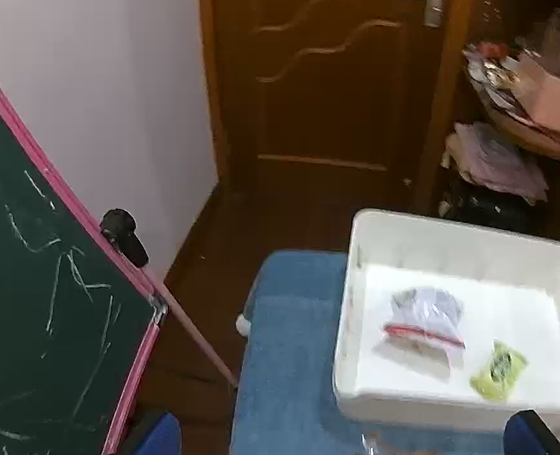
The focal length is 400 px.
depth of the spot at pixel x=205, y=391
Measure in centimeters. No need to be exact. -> about 109cm
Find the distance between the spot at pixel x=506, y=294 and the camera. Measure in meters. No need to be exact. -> about 0.47m
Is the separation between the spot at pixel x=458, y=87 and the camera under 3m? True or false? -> true
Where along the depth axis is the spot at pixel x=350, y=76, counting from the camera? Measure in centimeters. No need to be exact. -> about 136cm
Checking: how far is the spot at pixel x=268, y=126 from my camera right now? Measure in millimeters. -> about 1571mm
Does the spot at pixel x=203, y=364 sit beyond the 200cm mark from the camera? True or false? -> false
